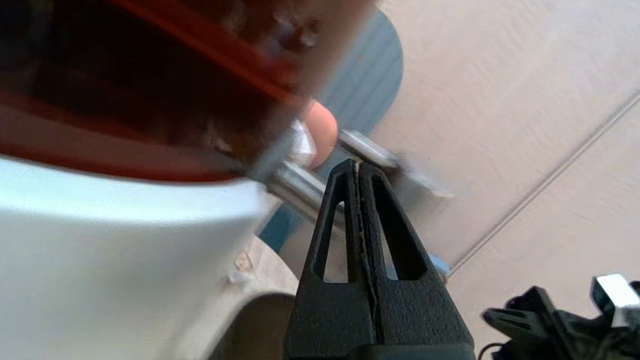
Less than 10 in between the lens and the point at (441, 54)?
no

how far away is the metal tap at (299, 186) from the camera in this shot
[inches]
5.7 in from the camera.

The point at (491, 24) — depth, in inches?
30.5 in.

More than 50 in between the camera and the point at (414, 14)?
no

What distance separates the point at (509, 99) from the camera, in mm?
About 811 mm from the camera.

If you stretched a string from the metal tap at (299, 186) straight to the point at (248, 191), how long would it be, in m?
About 0.020 m apart.

